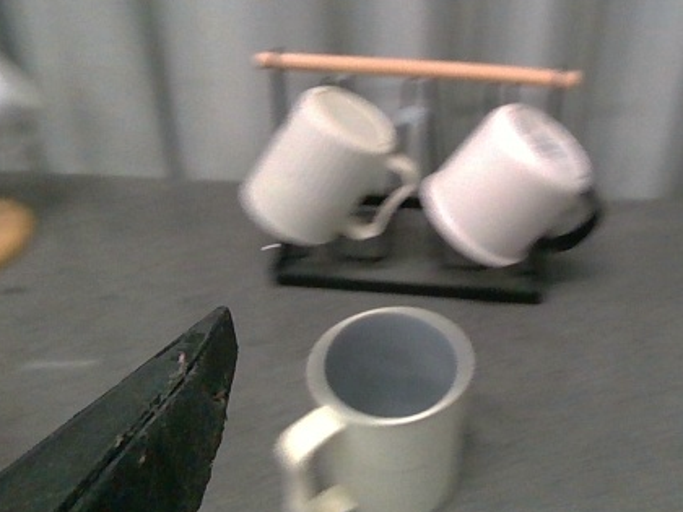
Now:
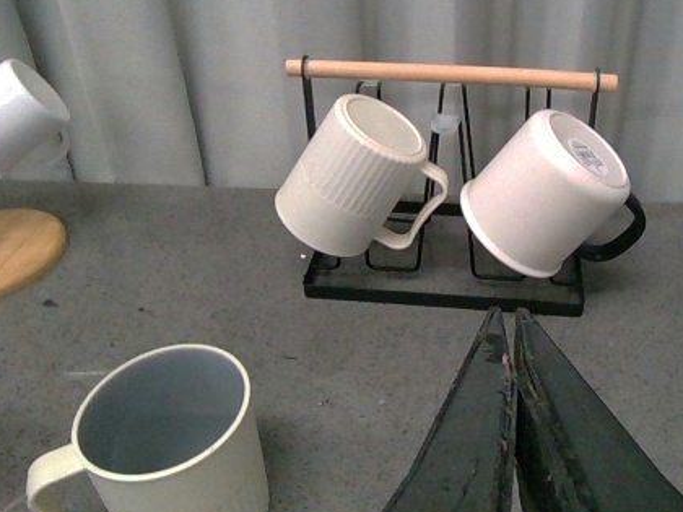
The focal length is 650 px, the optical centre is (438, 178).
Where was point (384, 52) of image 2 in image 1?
[354, 47]
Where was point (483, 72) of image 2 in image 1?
[450, 67]
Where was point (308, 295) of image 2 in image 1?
[276, 282]
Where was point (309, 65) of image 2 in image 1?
[280, 59]
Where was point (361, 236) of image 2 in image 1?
[328, 225]
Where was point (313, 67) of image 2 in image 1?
[283, 60]
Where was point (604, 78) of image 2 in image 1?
[567, 75]
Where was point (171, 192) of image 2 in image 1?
[140, 183]
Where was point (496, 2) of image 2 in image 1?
[464, 1]
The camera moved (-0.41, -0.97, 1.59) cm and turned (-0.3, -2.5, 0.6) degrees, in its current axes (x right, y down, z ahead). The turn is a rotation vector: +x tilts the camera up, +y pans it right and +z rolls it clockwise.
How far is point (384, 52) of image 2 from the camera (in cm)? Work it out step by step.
In image 1: (354, 47)
Lens distortion: small
Corrected for the turn = (354, 47) rotated by (0.3, 2.5, -0.6) degrees = (381, 45)
Shift in y = 45 - 52 = -7 px, too small to triangulate
Estimated depth ≈ 61.9 cm
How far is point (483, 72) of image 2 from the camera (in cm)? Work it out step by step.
In image 1: (450, 67)
Lens distortion: small
Corrected for the turn = (450, 67) rotated by (0.3, 2.5, -0.6) degrees = (477, 63)
Shift in y = 63 - 72 = -9 px, too small to triangulate
Estimated depth ≈ 48.7 cm
